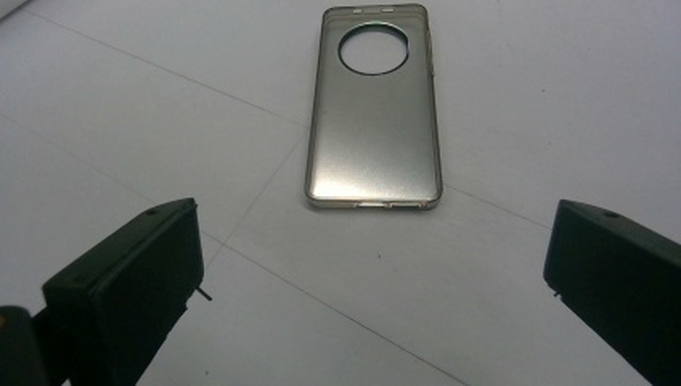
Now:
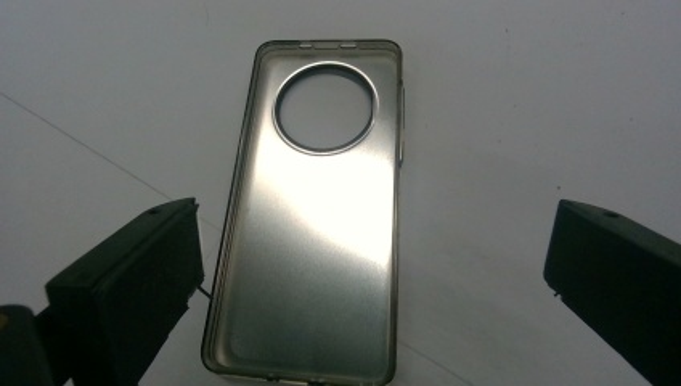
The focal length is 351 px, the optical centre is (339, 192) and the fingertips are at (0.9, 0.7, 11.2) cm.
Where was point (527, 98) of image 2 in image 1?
[517, 40]
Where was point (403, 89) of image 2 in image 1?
[429, 33]
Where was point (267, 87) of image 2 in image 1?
[331, 39]
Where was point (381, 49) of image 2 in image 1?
[411, 12]
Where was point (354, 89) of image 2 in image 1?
[392, 39]
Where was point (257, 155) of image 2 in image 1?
[328, 79]
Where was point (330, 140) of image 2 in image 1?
[379, 69]
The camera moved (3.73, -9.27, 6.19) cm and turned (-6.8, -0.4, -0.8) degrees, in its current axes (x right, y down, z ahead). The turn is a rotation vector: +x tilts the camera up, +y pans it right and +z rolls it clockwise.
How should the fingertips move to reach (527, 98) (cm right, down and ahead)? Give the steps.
Match in image 1: (517, 40)
Lens distortion: small
Corrected for the turn = (517, 40) rotated by (6.8, 0.4, 0.8) degrees = (534, -10)
Shift in y = -10 - 98 = -108 px
Pixels from centre = -10 - 192 = -202 px
Depth = (focal length * move down - pixels from centre * move ahead) / shift = (351 * (-9.27) - (-202) * 6.19) / (-108) = (-3253.77 - (-1250.38)) / (-108) = -2003.39 / (-108) = 18.5 cm
Right of the camera = (x - centre x) * depth / focal length = (527 - 339) * 18.5 / 351 = 9.9 cm
Down from the camera = (y - centre y) * depth / focal length = (98 - 192) * 18.5 / 351 = -5.0 cm
From the fingertips = (right, down, depth) - fingertips = (9.9, -5.0, 18.5) - (0.9, 0.7, 11.2) = (9.0, -5.7, 7.3) cm
Would closing now pinch that exact spot? no
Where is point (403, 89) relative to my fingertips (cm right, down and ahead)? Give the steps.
Match in image 1: (429, 33)
Lens distortion: small
Corrected for the turn = (429, 33) rotated by (6.8, 0.4, 0.8) degrees = (440, -19)
Shift in y = -19 - 89 = -108 px
Pixels from centre = -19 - 192 = -211 px
Depth = (focal length * move down - pixels from centre * move ahead) / shift = (351 * (-9.27) - (-211) * 6.19) / (-108) = (-3253.77 - (-1306.09)) / (-108) = -1947.68 / (-108) = 18.0 cm
Right of the camera = (x - centre x) * depth / focal length = (403 - 339) * 18.0 / 351 = 3.3 cm
Down from the camera = (y - centre y) * depth / focal length = (89 - 192) * 18.0 / 351 = -5.3 cm
From the fingertips = (right, down, depth) - fingertips = (3.3, -5.3, 18.0) - (0.9, 0.7, 11.2) = (2.4, -6.0, 6.8) cm
Would closing now pinch that exact spot? no
